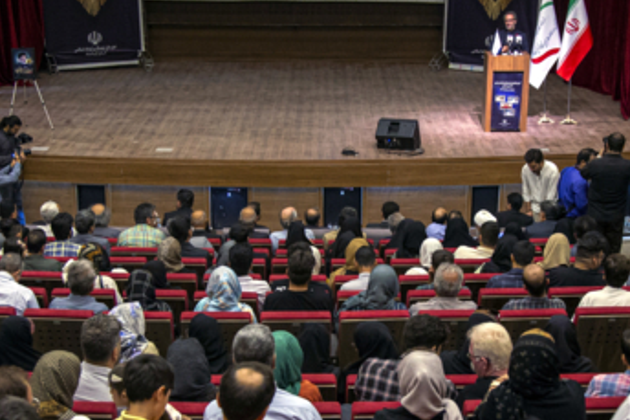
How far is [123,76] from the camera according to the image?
15.0 meters

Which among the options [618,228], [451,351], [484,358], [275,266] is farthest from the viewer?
[618,228]

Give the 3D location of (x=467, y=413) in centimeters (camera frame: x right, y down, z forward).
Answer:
(63, 84, 401)

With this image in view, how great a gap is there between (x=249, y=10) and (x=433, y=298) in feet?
34.9

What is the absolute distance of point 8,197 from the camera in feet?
34.6

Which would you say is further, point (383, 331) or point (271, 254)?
point (271, 254)

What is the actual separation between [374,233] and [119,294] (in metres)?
3.63

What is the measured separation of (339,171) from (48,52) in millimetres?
6157

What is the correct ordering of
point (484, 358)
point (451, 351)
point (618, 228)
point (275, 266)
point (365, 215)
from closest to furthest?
1. point (484, 358)
2. point (451, 351)
3. point (275, 266)
4. point (618, 228)
5. point (365, 215)

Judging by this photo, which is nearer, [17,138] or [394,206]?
[394,206]

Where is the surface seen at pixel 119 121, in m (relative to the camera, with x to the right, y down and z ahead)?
(-2.47, -1.11, 12.24)

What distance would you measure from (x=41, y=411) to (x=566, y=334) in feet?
8.76

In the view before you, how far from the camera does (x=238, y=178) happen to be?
425 inches

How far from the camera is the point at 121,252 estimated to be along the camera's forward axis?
741 cm

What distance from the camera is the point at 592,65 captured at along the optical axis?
14638 mm

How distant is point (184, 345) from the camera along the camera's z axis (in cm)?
458

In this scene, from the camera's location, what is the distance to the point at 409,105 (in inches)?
517

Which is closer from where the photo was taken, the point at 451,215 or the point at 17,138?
the point at 451,215

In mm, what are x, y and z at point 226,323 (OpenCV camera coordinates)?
(-493, 631, 5373)

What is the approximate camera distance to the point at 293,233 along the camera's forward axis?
7.87 metres

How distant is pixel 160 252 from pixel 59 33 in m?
8.86

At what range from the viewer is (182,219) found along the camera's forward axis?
771cm

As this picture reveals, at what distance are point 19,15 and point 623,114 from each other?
905 centimetres
